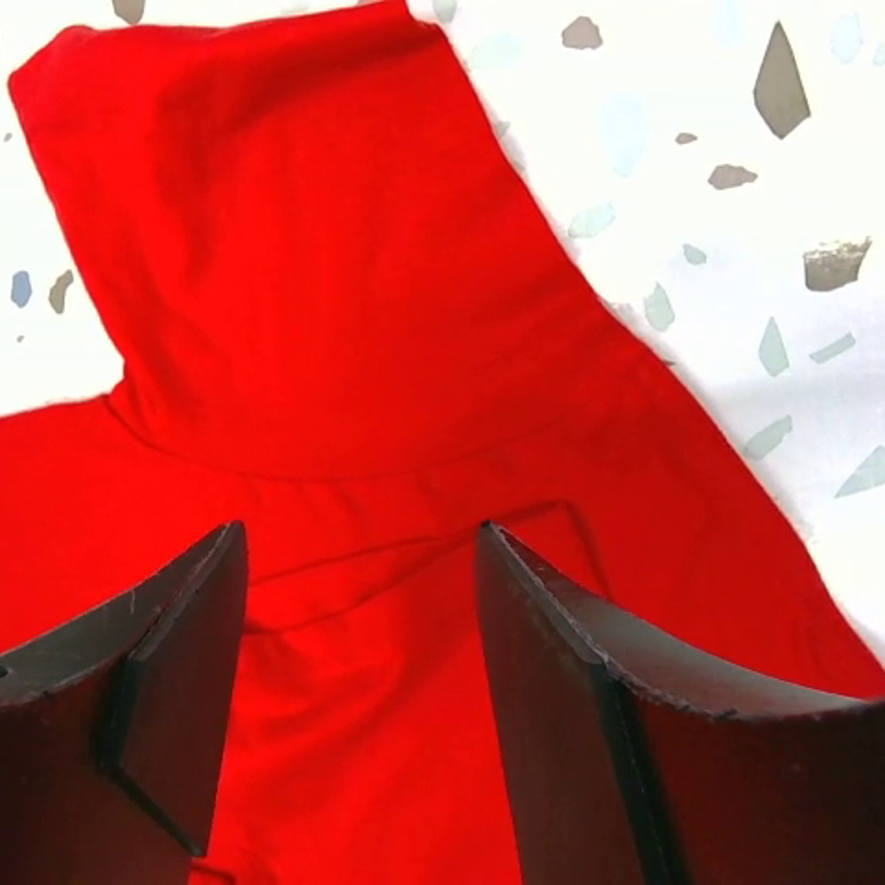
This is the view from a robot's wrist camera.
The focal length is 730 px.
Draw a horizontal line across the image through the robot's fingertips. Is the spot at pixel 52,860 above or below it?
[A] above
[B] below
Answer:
[B] below
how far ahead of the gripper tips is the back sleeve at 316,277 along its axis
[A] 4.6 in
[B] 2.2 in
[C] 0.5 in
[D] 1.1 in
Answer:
[A] 4.6 in
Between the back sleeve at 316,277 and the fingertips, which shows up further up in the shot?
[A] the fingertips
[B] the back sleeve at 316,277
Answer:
[B] the back sleeve at 316,277
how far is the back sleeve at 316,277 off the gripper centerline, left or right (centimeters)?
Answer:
left: 1.5 cm
